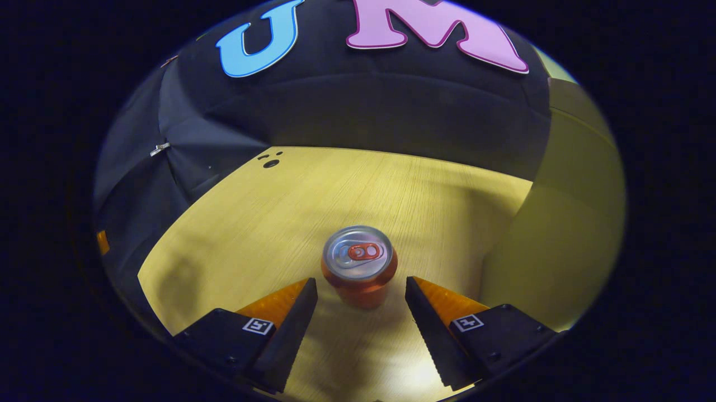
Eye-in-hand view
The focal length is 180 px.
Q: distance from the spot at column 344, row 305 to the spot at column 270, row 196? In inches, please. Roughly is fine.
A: Approximately 12in
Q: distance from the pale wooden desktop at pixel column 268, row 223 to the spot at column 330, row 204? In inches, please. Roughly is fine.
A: Approximately 5in
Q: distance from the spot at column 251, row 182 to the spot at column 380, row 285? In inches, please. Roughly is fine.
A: Approximately 18in
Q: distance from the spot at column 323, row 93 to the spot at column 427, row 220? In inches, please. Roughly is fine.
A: Approximately 15in
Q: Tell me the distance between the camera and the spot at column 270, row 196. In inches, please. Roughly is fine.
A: Approximately 15in
